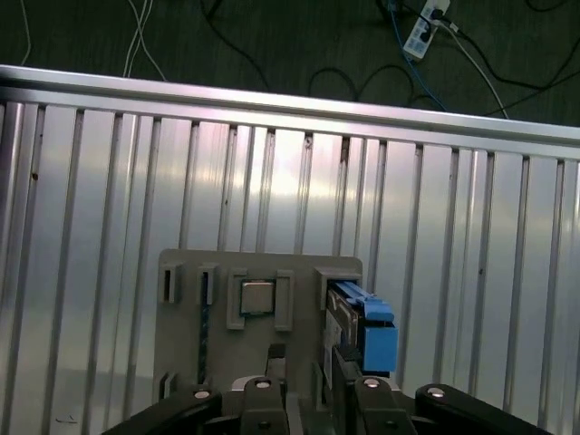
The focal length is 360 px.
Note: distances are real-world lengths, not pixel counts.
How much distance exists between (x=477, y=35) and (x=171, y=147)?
1.321 meters

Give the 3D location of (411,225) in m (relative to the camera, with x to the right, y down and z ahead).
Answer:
(0.133, 0.004, 0.387)

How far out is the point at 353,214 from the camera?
0.380m

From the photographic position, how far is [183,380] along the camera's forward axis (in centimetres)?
35.8

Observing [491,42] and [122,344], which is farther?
[491,42]

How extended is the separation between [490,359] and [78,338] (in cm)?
43.3

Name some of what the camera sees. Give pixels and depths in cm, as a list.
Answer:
- small square chip [256, 296]: 35.6 cm
- grey holder [185, 344]: 36.0 cm
- disk [361, 328]: 22.0 cm

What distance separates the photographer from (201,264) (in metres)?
0.362

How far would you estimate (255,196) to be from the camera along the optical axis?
0.377 m

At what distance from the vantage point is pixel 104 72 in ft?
3.985

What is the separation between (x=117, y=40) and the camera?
121.7cm

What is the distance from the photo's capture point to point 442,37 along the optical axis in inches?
49.27

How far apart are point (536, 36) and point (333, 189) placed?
4.528 ft

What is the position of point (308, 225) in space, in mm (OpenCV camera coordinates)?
(22, 4, 378)

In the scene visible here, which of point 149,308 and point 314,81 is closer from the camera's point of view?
point 149,308

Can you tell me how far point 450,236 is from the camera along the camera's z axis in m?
0.387

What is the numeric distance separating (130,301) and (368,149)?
0.293 metres

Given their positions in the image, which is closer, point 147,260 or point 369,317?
point 369,317
